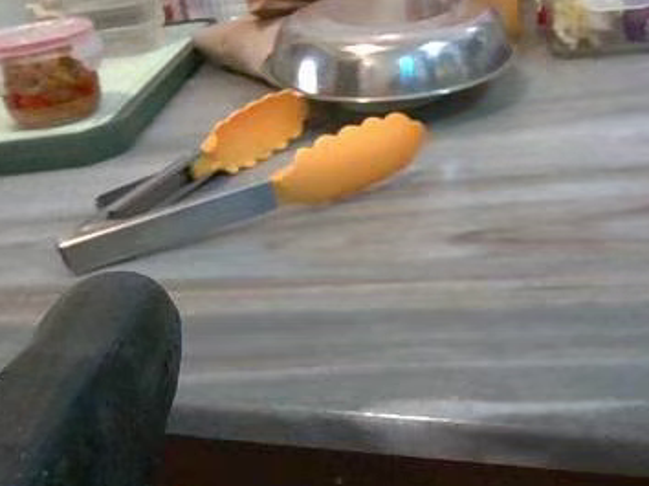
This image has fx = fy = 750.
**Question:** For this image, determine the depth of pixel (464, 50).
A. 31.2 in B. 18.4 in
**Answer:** B.

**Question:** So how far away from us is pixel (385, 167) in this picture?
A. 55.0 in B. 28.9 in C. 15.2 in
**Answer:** C.

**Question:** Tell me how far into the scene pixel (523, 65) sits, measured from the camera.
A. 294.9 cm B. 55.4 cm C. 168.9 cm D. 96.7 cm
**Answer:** B.

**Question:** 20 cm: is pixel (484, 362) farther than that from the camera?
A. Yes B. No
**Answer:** A.

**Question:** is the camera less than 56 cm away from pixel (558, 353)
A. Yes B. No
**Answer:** A.

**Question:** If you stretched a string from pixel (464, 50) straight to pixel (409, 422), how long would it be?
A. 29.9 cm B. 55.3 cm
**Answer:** A.

